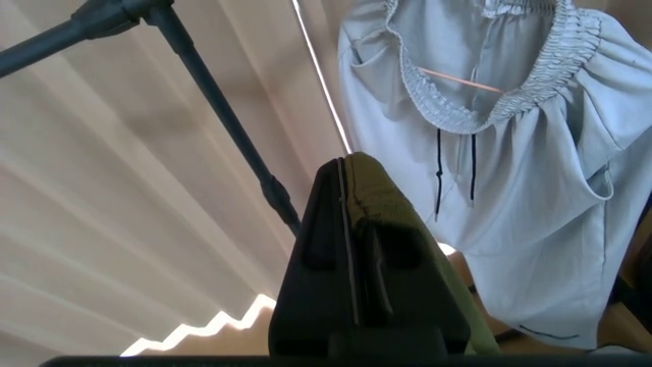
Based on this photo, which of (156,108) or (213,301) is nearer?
(156,108)

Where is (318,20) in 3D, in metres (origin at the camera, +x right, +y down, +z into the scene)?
(-0.009, -0.276, 0.558)

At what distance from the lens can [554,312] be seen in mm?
580

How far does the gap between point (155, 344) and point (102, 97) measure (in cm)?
106.0

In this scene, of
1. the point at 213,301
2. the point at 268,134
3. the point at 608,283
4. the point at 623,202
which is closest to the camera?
the point at 623,202

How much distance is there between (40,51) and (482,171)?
1.758 feet

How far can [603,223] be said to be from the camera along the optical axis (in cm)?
39.2

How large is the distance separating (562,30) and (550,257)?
35.4cm

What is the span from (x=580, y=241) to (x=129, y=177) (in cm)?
79.2

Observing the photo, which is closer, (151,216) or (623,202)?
(623,202)

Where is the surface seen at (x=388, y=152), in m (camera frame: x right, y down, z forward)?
(0.123, -0.059, 0.626)

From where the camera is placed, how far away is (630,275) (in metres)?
0.95

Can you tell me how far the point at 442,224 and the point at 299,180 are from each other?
13.91 inches

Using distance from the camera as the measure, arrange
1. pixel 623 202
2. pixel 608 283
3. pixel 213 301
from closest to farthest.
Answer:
pixel 623 202
pixel 608 283
pixel 213 301

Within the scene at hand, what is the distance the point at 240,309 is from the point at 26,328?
2.069 feet

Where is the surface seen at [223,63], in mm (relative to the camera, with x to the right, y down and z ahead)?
(-173, -208, 569)

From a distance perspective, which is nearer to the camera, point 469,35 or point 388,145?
point 469,35

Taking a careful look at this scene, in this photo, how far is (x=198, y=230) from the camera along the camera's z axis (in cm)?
84.7

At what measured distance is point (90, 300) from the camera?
0.95 metres

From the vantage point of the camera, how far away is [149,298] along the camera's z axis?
101.2 cm

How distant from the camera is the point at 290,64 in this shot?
0.60m

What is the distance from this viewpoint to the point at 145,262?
88.7cm

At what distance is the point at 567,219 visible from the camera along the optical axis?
1.307 feet
